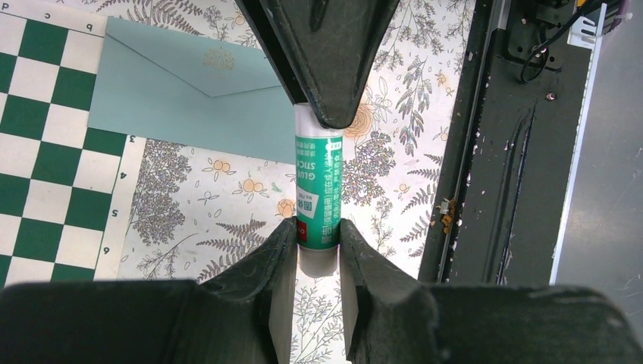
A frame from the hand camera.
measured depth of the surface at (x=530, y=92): 0.367 metres
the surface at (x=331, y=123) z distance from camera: 0.117 metres
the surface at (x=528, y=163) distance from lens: 0.365 metres
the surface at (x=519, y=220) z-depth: 0.363 metres
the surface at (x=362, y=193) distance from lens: 0.345 metres
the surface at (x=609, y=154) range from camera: 0.378 metres
